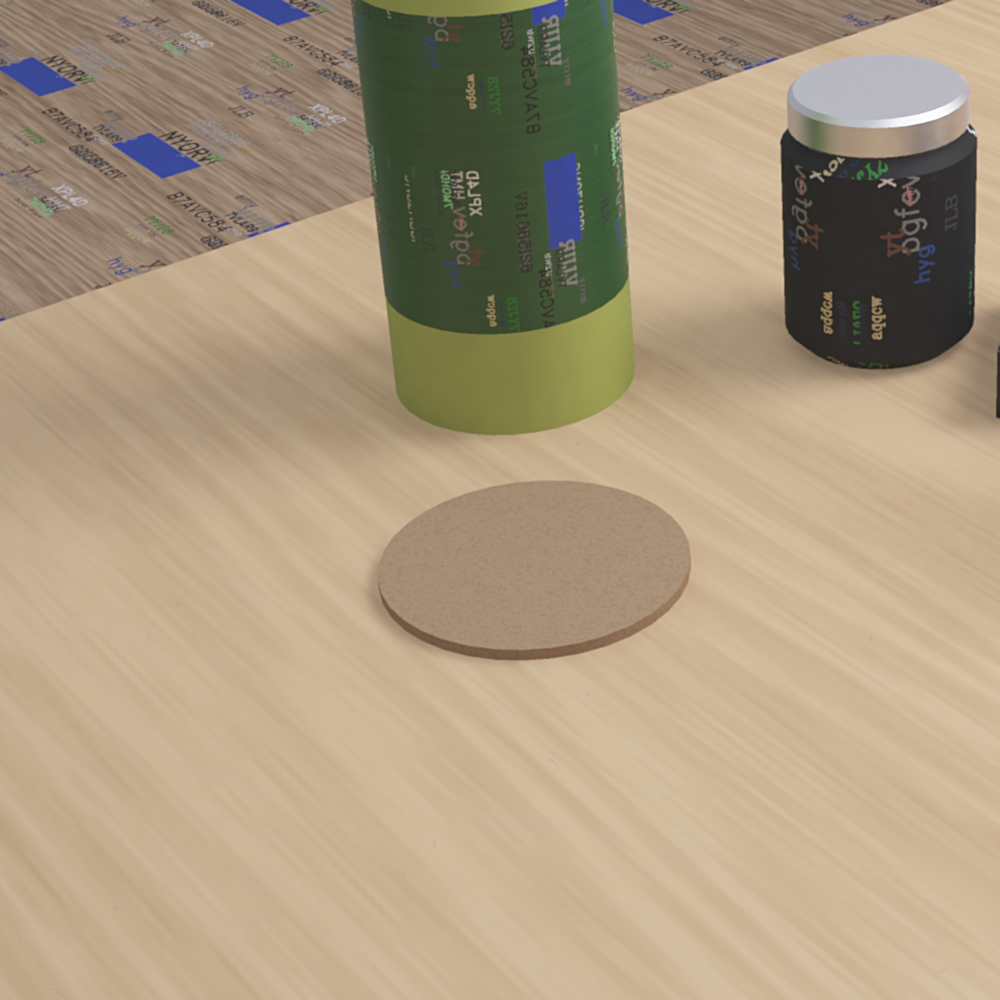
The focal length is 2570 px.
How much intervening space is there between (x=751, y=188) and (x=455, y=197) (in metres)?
0.24

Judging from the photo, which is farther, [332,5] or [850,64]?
[332,5]

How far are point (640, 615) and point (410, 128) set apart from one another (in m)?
0.18

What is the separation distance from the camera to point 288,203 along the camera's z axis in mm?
2817

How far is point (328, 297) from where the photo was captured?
101.1 cm

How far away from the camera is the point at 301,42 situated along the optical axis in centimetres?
323.8

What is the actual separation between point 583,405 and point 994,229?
21.0 centimetres

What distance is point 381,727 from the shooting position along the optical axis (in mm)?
761

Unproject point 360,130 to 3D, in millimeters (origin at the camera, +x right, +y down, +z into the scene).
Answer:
(-161, -428, 2978)

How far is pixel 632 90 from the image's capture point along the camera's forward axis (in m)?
3.02

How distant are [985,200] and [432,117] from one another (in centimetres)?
29.0

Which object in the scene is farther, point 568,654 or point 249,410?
point 249,410

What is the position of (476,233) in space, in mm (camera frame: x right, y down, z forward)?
(-8, -90, 866)

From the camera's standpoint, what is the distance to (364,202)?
1.09m

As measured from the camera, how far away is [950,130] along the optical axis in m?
0.88

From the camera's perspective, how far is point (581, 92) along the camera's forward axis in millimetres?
853

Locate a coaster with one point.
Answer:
[534,570]

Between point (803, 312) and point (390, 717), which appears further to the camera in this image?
point (803, 312)
